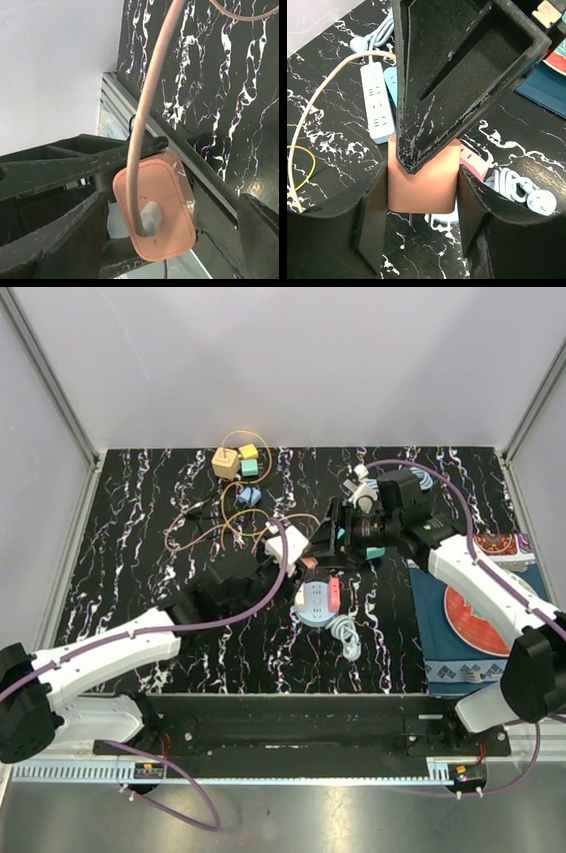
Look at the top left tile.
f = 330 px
Work out how far left or right the plug seen at x=154, y=211 is from the claw. (in millimeters) No need to be exact.
left 8
